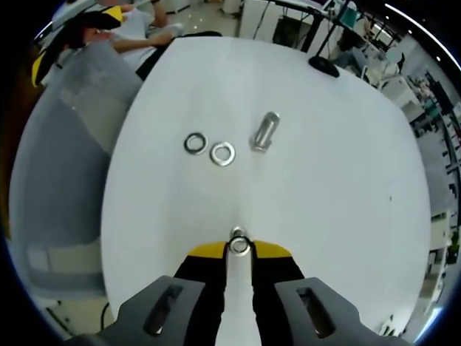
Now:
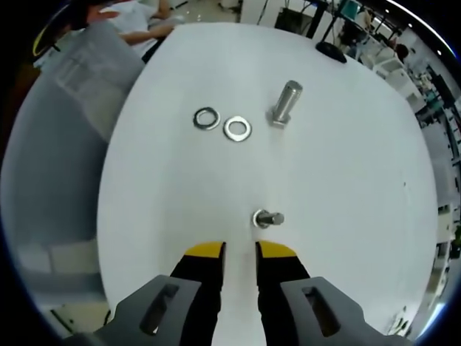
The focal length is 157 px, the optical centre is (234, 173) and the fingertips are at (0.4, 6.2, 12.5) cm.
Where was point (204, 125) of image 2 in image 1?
[193, 150]
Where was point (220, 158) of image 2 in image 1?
[207, 180]
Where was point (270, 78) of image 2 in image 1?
[257, 101]
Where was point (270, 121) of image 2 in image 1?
[253, 147]
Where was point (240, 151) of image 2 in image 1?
[225, 174]
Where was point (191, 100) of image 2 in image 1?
[183, 123]
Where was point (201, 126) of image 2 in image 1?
[191, 151]
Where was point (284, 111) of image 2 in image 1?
[264, 138]
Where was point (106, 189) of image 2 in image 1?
[110, 200]
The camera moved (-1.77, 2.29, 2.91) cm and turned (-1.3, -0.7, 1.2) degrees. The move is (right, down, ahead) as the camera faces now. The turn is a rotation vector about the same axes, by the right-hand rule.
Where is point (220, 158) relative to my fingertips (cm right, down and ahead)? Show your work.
In image 1: (207, 180)
Lens distortion: small
With the camera's turn undone = (207, 180) rotated by (1.3, 0.7, -1.2) degrees = (209, 177)
Disparity in y = 177 - 158 = 19 px
Pixels from centre = 177 - 173 = 4 px
Depth = (focal length · move down - pixels from centre · move ahead) / disparity = (157 · 2.29 - 4 · 2.91) / 19 = (359.53 - 11.64) / 19 = 347.89 / 19 = 18.3 cm
Right of the camera = (x - centre x) · depth / focal length = (220 - 234) · 18.3 / 157 = -1.6 cm
Down from the camera = (y - centre y) · depth / focal length = (158 - 173) · 18.3 / 157 = -1.7 cm
From the fingertips = (right, down, depth) - fingertips = (-1.6, -1.7, 18.3) - (0.4, 6.2, 12.5) = (-2.0, -7.9, 5.8) cm
Between the fingers? no
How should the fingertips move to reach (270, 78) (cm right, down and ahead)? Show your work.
In image 1: (257, 101)
Lens distortion: too large to triangulate
Depth by eye ≈ 22.4 cm
Right of the camera ≈ 6.1 cm
Down from the camera ≈ -15.9 cm
From the fingertips = (right, down, depth) - fingertips = (6.1, -15.9, 22.4) - (0.4, 6.2, 12.5) = (5.7, -22.1, 9.9) cm
Between the fingers? no
